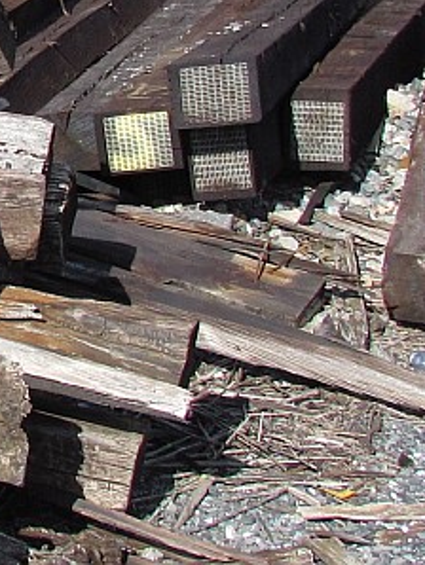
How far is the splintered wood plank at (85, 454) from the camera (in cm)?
332.4
